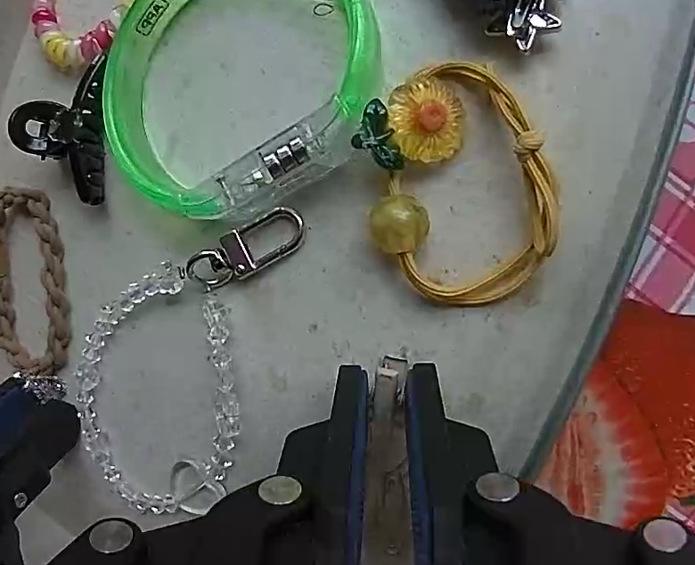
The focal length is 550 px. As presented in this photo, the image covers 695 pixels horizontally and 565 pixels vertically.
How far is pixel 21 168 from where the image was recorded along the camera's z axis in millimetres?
169

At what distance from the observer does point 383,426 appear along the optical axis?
13.5 cm

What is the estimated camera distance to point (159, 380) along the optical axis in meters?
0.154

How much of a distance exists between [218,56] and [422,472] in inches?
4.61

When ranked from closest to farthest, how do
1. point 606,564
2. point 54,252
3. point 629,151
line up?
point 606,564 → point 629,151 → point 54,252

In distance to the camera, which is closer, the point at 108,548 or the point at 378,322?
the point at 108,548

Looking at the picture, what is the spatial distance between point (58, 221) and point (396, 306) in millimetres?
114

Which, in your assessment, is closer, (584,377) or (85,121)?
(584,377)

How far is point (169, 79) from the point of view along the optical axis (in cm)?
14.5

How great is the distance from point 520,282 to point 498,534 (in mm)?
63

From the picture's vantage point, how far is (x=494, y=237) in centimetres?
12.3

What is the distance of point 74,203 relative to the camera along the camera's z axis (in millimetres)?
160

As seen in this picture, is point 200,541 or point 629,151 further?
point 629,151

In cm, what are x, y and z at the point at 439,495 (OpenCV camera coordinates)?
(1.4, 3.3, 8.0)

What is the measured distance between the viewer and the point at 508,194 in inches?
4.78

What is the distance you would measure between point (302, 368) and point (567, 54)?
0.101m

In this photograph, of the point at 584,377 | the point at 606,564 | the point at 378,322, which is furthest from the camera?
the point at 378,322

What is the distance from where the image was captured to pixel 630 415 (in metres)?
0.121

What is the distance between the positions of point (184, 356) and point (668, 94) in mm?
143

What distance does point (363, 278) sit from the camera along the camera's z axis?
13.3 cm

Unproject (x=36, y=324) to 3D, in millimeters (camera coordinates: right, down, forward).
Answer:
(-108, 16, 169)

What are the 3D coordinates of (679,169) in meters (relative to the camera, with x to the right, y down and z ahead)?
(0.079, -0.026, 0.113)
